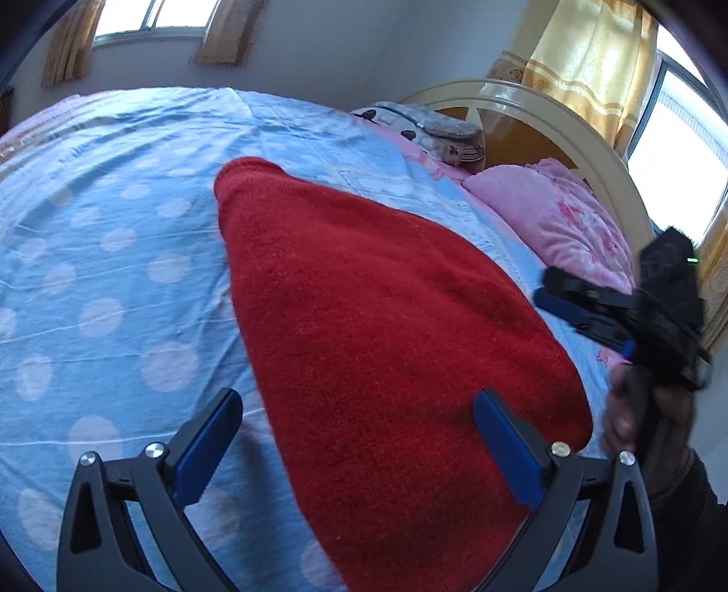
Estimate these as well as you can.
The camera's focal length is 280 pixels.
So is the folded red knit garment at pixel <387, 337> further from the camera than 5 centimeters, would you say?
yes
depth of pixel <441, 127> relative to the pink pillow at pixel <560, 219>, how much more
37.1 centimeters
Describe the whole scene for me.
A gripper with dark jaws and blue pads reaches over a bed with a blue sheet patterned with pale dots, where a piece of red fabric lies. Behind it are bedding, a curved headboard and windows with yellowish curtains. On the right, a hand holds another dark gripper-like device.
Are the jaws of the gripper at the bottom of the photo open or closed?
The jaws are open, with a wide gap between them.
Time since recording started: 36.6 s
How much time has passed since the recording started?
36.6 s
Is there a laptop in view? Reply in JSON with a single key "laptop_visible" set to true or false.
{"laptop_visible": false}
